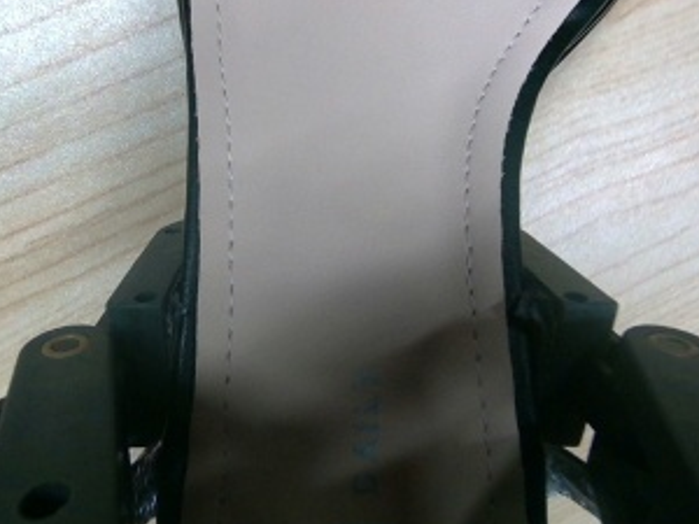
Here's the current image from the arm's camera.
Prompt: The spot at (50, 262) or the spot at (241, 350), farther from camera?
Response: spot at (50, 262)

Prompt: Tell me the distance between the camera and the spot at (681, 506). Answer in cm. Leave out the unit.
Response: 5.5

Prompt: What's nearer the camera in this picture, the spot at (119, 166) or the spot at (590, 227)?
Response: spot at (119, 166)

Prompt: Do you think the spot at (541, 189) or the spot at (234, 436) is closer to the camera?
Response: spot at (234, 436)

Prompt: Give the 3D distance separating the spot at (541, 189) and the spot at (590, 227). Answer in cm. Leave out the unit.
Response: 1.5

